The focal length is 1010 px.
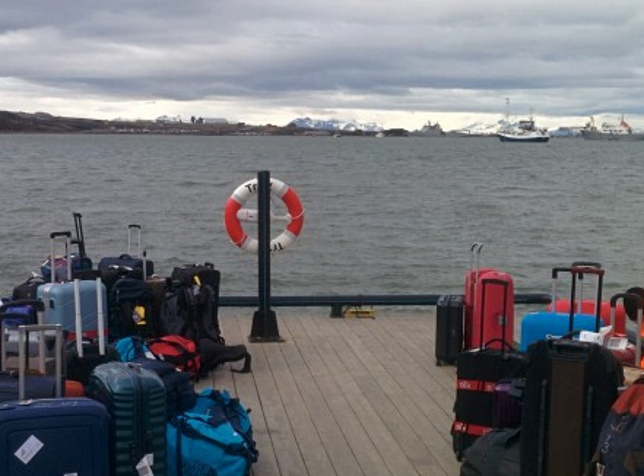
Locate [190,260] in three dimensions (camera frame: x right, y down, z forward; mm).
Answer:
(-3163, 550, 24080)

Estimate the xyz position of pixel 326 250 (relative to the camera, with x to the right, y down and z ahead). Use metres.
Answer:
(0.10, 0.34, 26.78)

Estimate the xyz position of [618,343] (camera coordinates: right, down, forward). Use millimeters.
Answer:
(1884, 678, 6491)

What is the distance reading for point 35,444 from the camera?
12.3 ft

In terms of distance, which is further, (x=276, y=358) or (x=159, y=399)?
(x=276, y=358)

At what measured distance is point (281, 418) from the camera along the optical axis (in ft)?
21.2

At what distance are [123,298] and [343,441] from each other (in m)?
2.58

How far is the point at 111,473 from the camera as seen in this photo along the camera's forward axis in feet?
14.6

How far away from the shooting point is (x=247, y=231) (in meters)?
10.9

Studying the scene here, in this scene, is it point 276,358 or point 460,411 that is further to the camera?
point 276,358

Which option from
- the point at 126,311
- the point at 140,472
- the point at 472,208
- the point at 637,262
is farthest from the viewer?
the point at 472,208

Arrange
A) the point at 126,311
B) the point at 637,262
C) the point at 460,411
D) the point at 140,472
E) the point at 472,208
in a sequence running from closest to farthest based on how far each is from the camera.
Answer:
the point at 140,472, the point at 460,411, the point at 126,311, the point at 637,262, the point at 472,208

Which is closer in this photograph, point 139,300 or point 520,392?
point 520,392

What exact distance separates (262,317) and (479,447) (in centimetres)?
415

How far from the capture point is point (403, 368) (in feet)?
25.9

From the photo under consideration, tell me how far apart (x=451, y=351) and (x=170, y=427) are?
3.42 m

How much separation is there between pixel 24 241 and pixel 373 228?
10963 millimetres

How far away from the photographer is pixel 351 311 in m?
10.4

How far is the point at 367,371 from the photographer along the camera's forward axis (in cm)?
781

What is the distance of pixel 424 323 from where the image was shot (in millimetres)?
9866

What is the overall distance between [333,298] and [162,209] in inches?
1139

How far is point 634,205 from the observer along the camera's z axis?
1845 inches

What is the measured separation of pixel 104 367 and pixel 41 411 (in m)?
0.91
